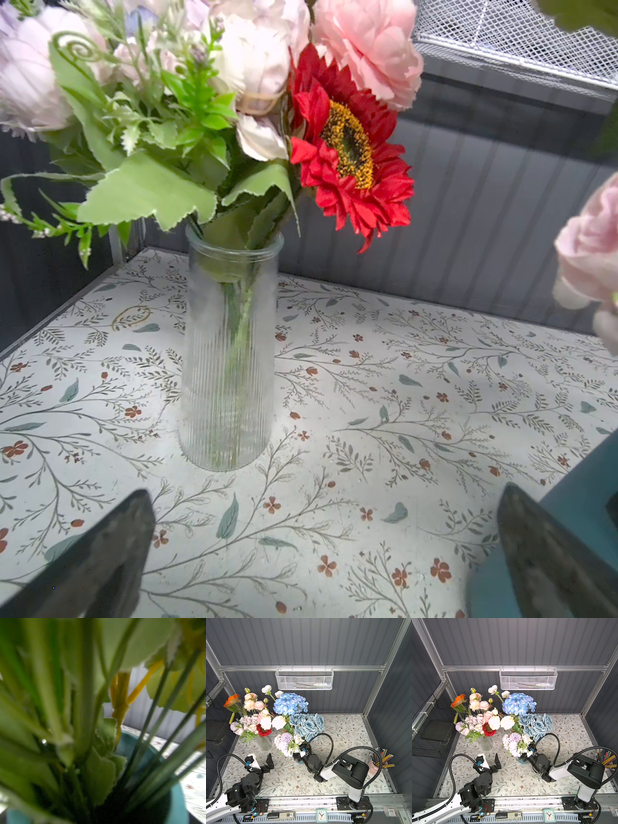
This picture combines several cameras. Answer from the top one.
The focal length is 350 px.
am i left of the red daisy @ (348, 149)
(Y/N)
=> Y
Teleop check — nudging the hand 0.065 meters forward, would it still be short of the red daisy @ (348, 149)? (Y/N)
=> Y
